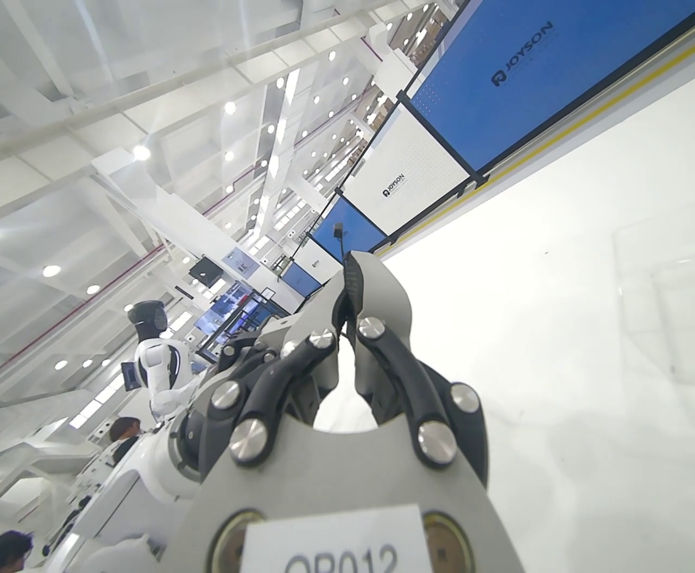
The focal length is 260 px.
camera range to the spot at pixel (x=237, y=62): 187.3 in.
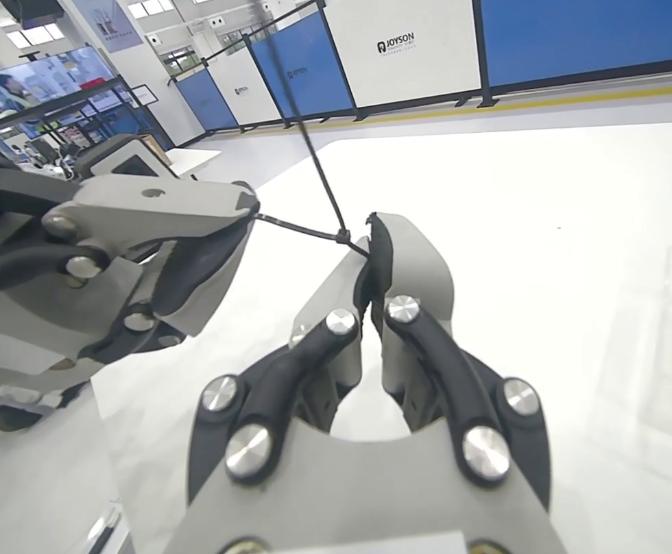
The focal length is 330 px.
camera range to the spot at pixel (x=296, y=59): 117.5 in.
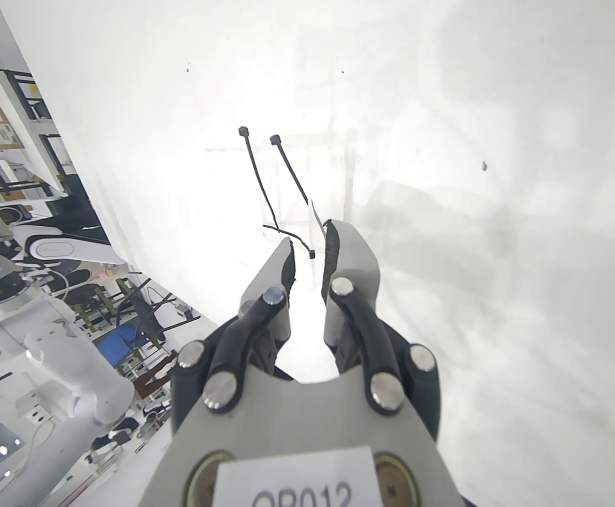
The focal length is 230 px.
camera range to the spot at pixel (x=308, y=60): 5.2 in.
